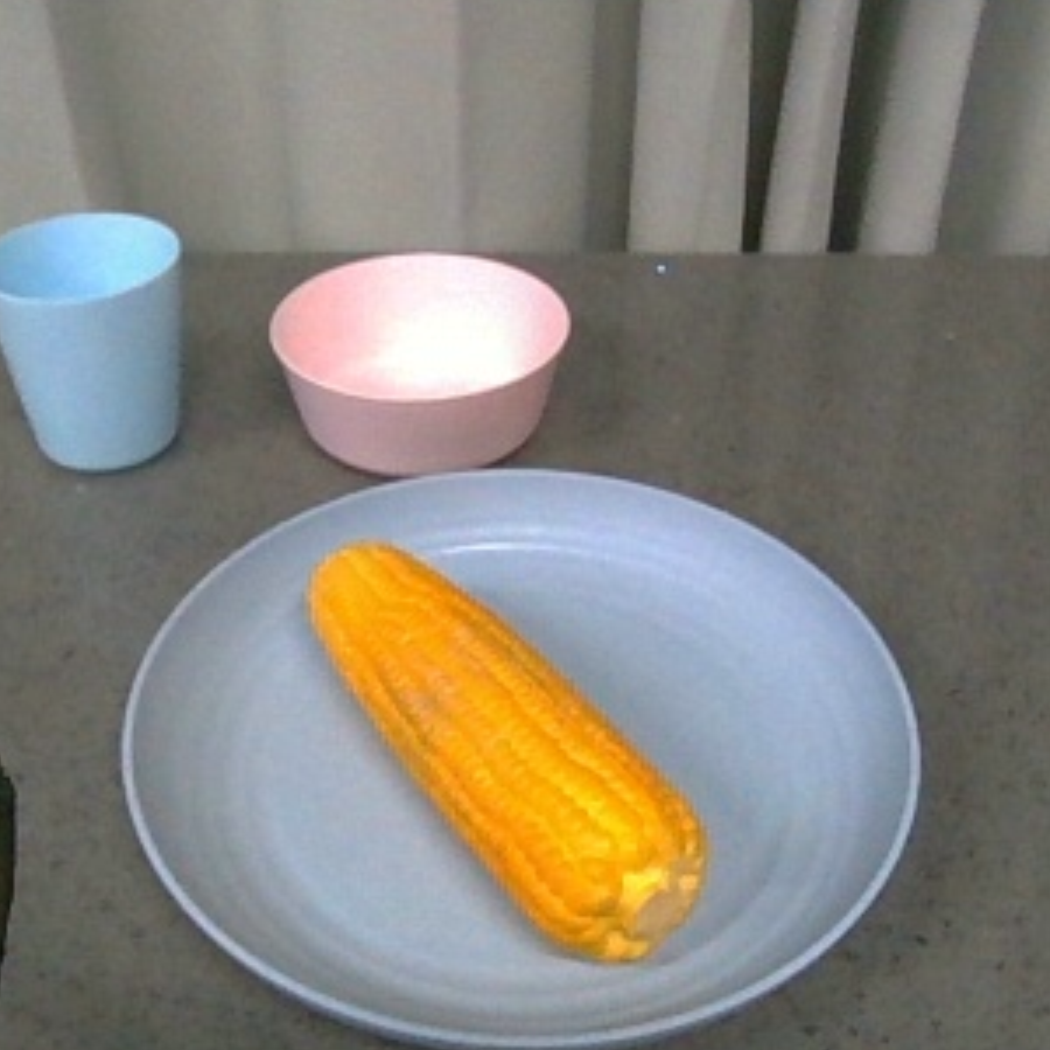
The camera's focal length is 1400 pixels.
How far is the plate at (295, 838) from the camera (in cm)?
39.1
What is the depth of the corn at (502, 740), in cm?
37.8
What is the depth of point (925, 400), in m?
0.606
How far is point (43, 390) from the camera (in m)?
0.538
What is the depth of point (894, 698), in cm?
40.7
